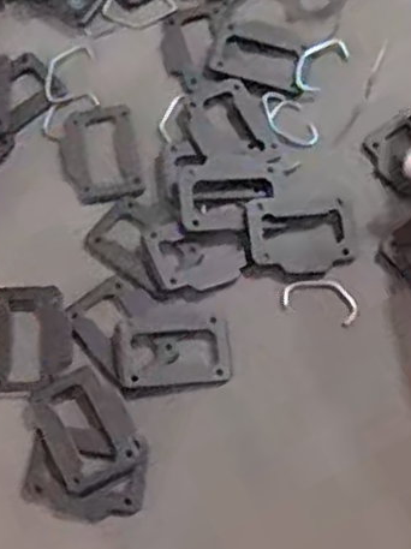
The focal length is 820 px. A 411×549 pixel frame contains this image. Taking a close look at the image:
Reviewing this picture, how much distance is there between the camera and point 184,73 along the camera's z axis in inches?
17.21

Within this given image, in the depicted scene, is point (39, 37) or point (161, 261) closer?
point (161, 261)

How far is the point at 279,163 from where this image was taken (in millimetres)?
411

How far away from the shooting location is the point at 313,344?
14.91 inches

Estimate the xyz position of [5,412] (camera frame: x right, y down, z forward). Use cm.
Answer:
(-8.9, 6.1, 35.6)

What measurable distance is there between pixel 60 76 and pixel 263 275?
154 millimetres

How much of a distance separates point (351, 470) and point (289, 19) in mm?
242

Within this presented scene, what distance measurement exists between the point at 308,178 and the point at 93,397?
0.495ft

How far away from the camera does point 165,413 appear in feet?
1.181

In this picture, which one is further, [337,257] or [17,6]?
[17,6]

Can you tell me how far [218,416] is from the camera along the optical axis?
1.189ft

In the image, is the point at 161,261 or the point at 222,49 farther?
the point at 222,49

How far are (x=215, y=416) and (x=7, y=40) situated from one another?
23.2 centimetres

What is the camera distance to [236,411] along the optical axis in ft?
1.195

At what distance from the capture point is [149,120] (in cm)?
42.6

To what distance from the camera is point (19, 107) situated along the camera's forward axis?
1.397ft

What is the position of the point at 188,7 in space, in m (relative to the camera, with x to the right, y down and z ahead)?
(-0.010, -0.143, 0.456)

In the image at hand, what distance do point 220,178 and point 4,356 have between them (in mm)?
134

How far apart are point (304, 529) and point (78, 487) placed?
3.93 inches

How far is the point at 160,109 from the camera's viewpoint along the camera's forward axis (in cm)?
42.8

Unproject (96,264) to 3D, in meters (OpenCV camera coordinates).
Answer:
(-0.052, -0.004, 0.389)
